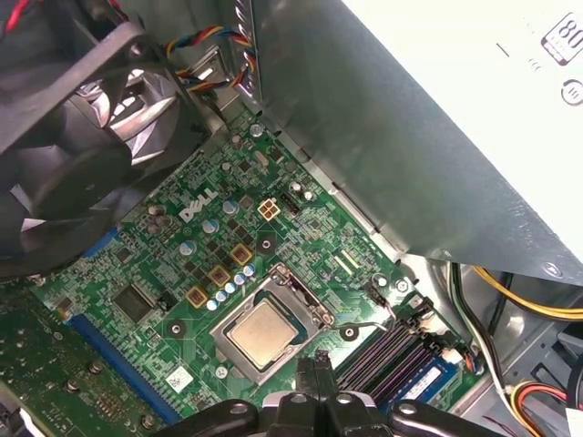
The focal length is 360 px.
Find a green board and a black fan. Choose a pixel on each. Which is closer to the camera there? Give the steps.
Green board: at (319, 241), depth ≈ 22.5 cm
Black fan: at (104, 123), depth ≈ 11.6 cm
Depths: 11.6 < 22.5
Closer to the camera: black fan
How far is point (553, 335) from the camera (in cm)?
23.5
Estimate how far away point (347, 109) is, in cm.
12.9
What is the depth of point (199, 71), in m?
0.186
